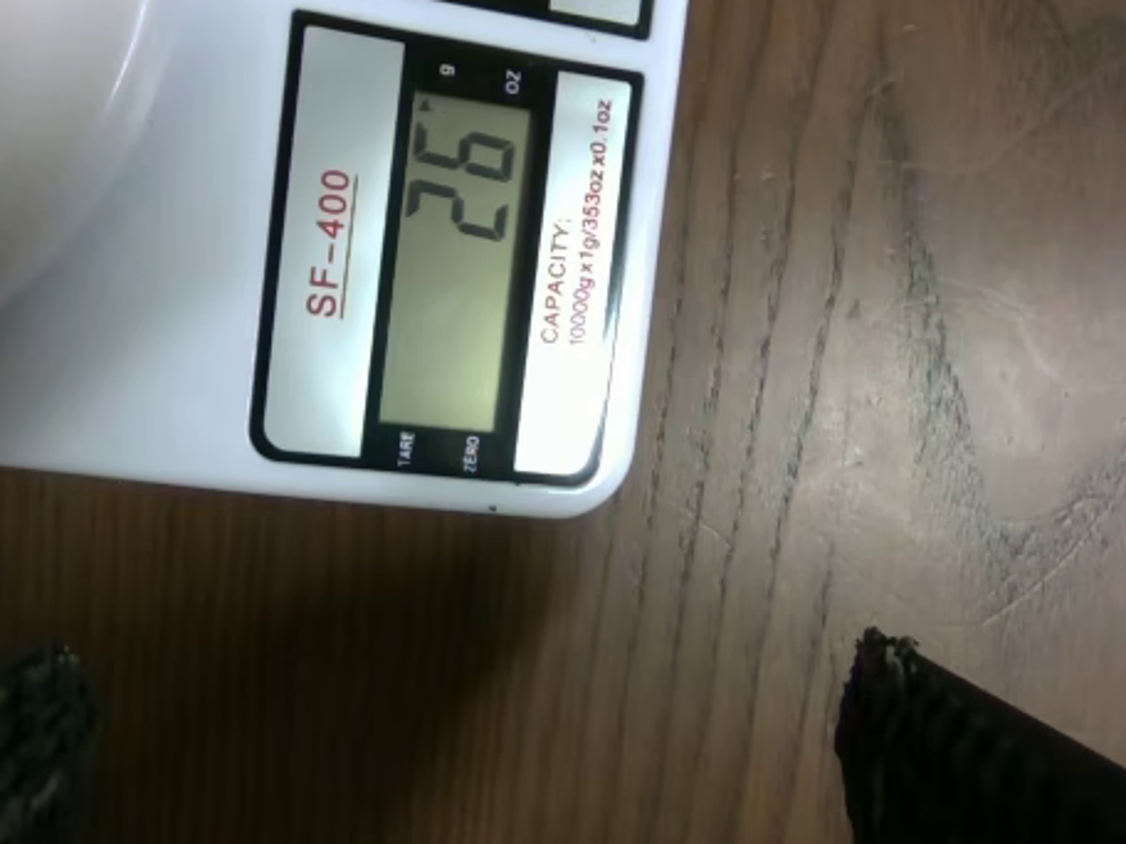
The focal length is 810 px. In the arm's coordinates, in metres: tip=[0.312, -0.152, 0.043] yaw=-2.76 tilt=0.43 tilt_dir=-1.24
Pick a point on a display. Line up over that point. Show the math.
Display: pixel (465, 134)
Spot straight below the gripper: (463, 584)
Error right in the image ≈ -0.001 m
Error up in the image ≈ 0.076 m
Image right, in the arm's axes = (cos(yaw), sin(yaw)) = (cos(-2.76), sin(-2.76)) = (-0.928, -0.372)
Image up, in the arm's axes = (-sin(yaw), cos(yaw)) = (0.372, -0.928)
Move = error right * image right + error up * image up = -0.001 * (-0.928, -0.372) + 0.076 * (0.372, -0.928) = (0.029, -0.070) m
Target = tip + move = (0.312, -0.152) + (0.029, -0.070) = (0.341, -0.222) m
Distance to move = sqrt(0.029^2 + (-0.070)^2) = 0.076 m
Already lined up (within 0.02 m)? 0.076 >= 0.02, so no
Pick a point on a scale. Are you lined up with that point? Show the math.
Scale: pixel (329, 319)
Spot straight below the gripper: (463, 584)
Error right in the image ≈ -0.022 m
Error up in the image ≈ 0.047 m
Image right, in the arm's axes = (cos(yaw), sin(yaw)) = (cos(-2.76), sin(-2.76)) = (-0.928, -0.372)
Image up, in the arm's axes = (-sin(yaw), cos(yaw)) = (0.372, -0.928)
Move = error right * image right + error up * image up = -0.022 * (-0.928, -0.372) + 0.047 * (0.372, -0.928) = (0.038, -0.035) m
Target = tip + move = (0.312, -0.152) + (0.038, -0.035) = (0.350, -0.187) m
Distance to move = sqrt(0.038^2 + (-0.035)^2) = 0.052 m
Lined up (within 0.02 m)? 0.052 >= 0.02, so no
